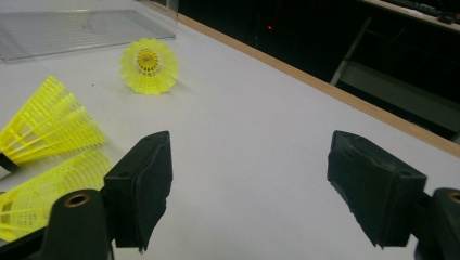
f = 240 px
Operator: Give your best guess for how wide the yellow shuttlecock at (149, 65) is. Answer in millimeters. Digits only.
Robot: 63
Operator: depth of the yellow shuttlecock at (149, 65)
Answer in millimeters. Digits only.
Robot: 276
